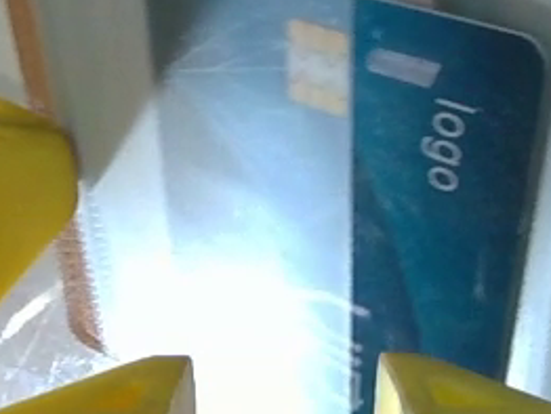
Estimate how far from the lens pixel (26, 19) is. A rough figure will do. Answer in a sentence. It's 139 mm away.
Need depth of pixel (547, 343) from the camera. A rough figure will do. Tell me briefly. Estimated at 103 mm.
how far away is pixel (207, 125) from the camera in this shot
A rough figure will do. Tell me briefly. Depth: 122 mm.
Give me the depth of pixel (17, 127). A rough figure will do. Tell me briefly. Estimated at 137 mm.
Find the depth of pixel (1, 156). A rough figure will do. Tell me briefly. Roughly 126 mm from the viewpoint.
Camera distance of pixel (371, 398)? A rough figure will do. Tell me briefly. 127 mm.
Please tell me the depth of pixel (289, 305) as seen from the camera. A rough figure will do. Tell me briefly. 130 mm from the camera.
